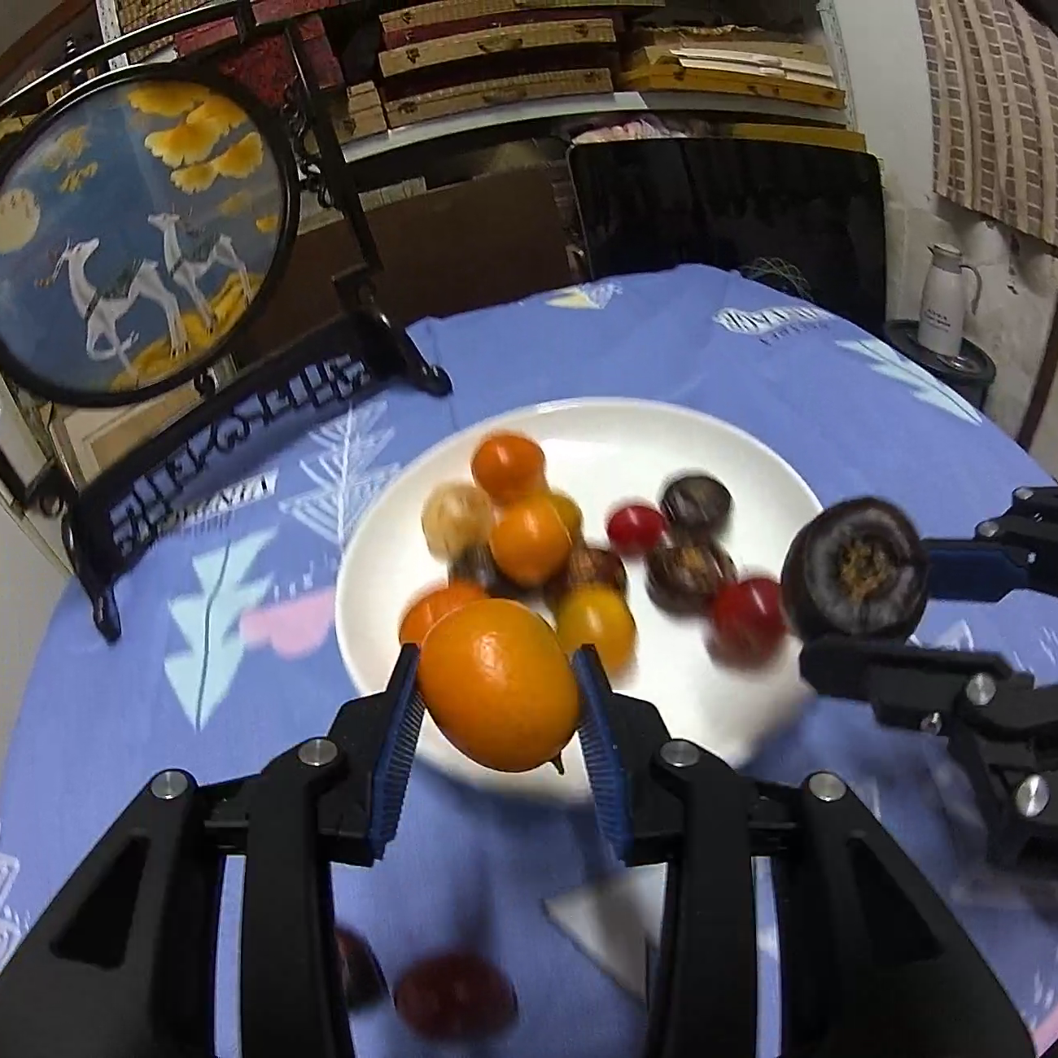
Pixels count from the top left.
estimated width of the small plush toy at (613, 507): not in this picture
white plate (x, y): (739, 455)
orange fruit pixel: (499, 688)
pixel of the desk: (122, 692)
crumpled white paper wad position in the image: not in this picture
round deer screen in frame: 1
